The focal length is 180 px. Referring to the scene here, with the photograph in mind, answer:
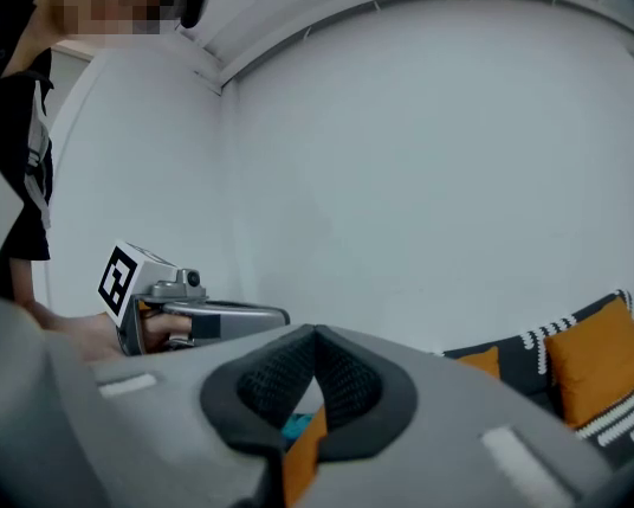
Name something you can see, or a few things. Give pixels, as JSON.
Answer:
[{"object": "blanket", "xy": [528, 349]}, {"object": "cushion", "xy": [595, 360]}]

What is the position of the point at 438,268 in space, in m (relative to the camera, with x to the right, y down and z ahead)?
(0.492, 0.066, 0.646)

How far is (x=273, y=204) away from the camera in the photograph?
3.080 ft

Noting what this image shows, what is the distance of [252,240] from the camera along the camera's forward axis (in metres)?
1.00

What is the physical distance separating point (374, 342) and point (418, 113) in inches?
38.90

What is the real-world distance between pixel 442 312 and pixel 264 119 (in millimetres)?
1469

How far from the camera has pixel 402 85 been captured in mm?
627

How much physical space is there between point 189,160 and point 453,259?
1467 mm

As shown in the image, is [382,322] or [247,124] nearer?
[382,322]

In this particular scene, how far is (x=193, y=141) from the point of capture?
2.856ft

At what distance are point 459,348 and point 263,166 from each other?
1.36 m

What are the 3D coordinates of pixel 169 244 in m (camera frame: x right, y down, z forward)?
(-0.730, -0.032, 0.735)

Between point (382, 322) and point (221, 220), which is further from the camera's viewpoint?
point (221, 220)

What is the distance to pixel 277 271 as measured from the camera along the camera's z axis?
0.95 metres

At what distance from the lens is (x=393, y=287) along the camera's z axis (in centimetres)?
72.6

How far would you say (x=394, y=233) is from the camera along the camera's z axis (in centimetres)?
71.4

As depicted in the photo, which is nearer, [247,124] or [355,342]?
[355,342]

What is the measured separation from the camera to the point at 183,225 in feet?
2.65
